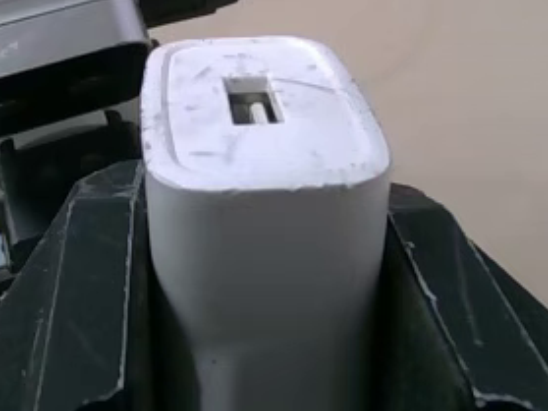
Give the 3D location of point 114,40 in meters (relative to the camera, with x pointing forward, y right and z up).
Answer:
(0.137, -0.029, 0.030)

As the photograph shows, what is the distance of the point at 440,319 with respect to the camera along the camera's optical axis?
6.8cm

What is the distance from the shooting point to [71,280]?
6.7 cm

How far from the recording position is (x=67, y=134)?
18.6cm

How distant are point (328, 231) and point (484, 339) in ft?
0.049

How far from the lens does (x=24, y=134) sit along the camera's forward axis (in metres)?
0.181

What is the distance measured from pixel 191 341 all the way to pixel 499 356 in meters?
0.026

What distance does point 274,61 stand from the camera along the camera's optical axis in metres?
0.084

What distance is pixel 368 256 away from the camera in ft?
0.235

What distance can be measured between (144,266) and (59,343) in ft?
0.043

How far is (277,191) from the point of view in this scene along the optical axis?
0.214 feet

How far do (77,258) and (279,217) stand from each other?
1.9cm

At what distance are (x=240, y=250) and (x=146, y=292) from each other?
0.034 feet

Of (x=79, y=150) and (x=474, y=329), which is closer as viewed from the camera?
(x=474, y=329)

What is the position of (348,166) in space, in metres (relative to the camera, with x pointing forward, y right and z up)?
(0.068, 0.006, 0.004)

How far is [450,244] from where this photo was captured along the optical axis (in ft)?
0.248

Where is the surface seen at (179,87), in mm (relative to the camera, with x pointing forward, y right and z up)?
(78, -10, 12)

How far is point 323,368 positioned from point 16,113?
0.098 m

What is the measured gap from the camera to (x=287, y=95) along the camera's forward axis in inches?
3.04
